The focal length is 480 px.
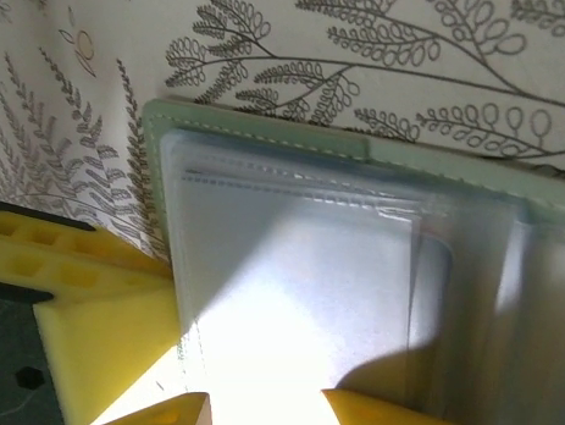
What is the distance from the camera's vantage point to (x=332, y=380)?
100 mm

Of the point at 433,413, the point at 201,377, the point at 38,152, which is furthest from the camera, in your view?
the point at 38,152

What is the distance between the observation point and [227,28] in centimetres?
9.2

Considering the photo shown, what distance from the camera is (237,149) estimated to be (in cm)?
9.5

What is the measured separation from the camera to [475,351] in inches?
3.04

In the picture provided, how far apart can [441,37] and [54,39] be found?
4.56 inches

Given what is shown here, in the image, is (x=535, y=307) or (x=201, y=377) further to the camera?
(x=201, y=377)

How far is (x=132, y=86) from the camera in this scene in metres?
0.119

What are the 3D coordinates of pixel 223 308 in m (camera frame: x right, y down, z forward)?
(-0.014, 0.023, 0.113)

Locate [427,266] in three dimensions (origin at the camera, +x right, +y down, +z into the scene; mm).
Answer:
(23, 9, 77)

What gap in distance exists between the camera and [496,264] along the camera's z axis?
71 millimetres

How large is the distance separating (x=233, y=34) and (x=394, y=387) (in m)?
0.074

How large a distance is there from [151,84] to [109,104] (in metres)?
0.022

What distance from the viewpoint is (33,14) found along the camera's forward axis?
0.460 ft

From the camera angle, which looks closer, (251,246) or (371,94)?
(371,94)

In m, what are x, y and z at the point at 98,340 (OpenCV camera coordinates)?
(-0.042, 0.029, 0.105)

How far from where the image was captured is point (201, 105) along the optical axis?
103mm

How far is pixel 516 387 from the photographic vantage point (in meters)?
0.075

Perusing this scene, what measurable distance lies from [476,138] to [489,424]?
48 mm

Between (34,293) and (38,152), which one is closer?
(34,293)

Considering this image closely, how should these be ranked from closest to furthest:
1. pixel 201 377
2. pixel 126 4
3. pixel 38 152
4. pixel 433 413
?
1. pixel 433 413
2. pixel 126 4
3. pixel 201 377
4. pixel 38 152

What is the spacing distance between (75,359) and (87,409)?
0.047ft
